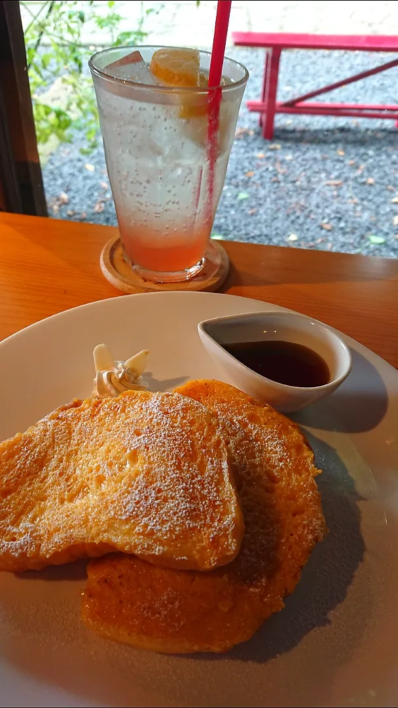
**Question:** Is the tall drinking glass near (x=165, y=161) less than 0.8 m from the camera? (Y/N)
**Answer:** Y

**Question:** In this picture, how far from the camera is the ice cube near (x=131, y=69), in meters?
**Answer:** Approximately 0.436 m

